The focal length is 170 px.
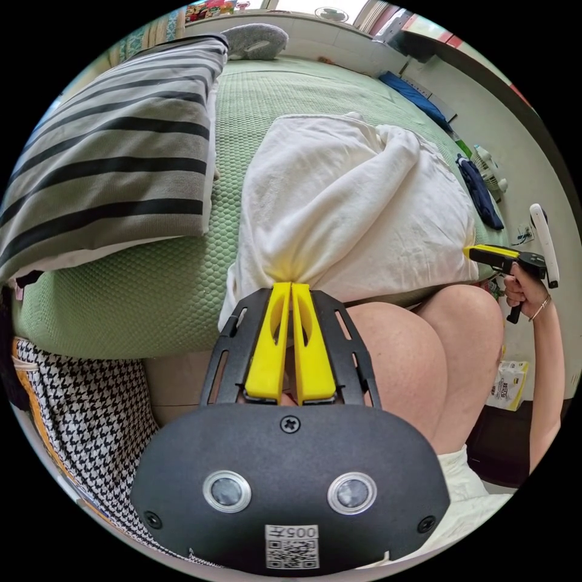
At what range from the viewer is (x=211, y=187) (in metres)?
0.114

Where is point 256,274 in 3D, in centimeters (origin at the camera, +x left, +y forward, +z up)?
(2.9, 12.9, 1.7)

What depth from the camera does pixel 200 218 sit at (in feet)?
0.351

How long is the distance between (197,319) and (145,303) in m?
0.055

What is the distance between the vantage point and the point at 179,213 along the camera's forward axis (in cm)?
9.4

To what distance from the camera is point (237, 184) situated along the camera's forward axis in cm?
14.2

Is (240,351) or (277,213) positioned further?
(277,213)

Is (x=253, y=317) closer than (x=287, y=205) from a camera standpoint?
Yes

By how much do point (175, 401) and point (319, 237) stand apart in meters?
0.642

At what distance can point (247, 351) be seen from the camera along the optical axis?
0.075 metres

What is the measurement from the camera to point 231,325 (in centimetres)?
8.8

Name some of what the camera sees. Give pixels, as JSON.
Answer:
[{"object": "white short-sleeve shirt", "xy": [345, 200]}, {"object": "striped grey pillow", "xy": [109, 151]}]

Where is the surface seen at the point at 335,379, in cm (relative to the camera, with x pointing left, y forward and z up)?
(-1.8, 6.7, -3.6)

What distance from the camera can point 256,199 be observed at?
0.135 m

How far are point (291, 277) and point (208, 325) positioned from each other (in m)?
0.088

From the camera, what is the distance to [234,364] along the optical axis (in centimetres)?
7.0

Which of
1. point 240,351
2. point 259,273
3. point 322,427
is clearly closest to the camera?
point 322,427

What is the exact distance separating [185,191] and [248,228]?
0.059 m
